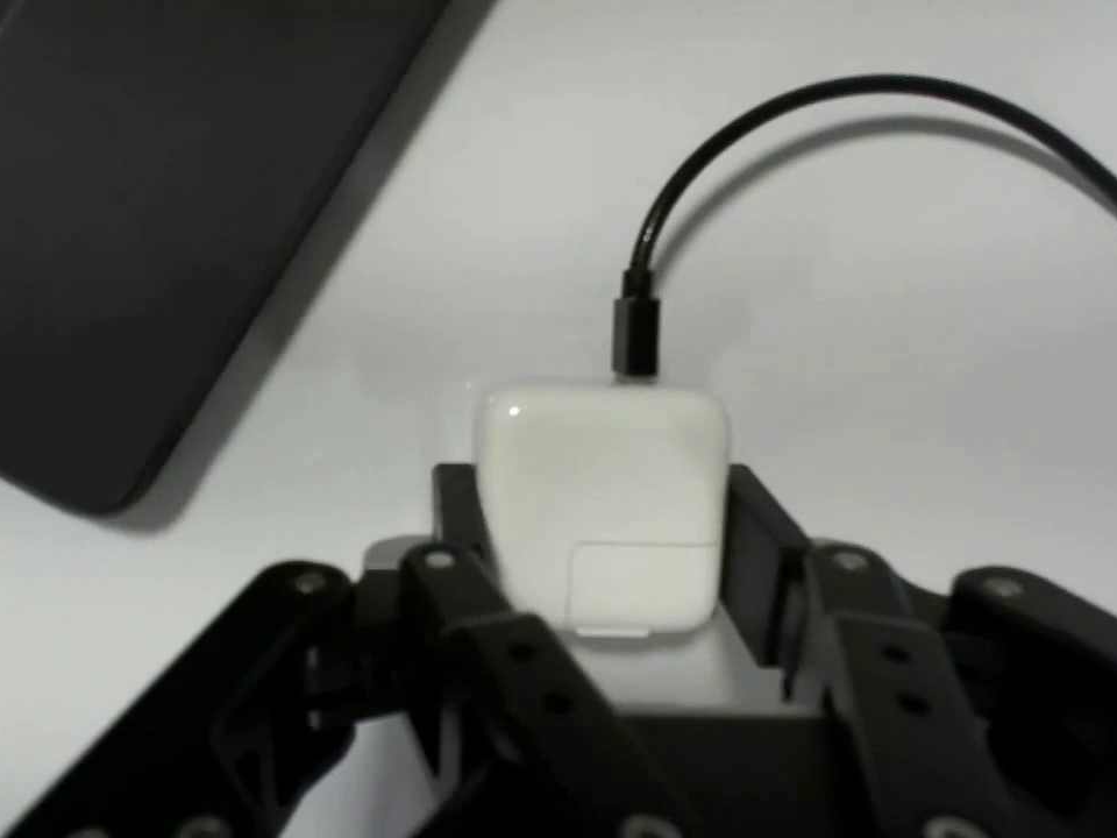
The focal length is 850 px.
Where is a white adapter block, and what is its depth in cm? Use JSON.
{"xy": [595, 466], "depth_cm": 14.6}
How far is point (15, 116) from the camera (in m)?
0.152
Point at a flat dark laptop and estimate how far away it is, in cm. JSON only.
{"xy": [49, 234], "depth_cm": 15.4}
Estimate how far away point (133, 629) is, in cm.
17.3
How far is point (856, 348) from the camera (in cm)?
18.8
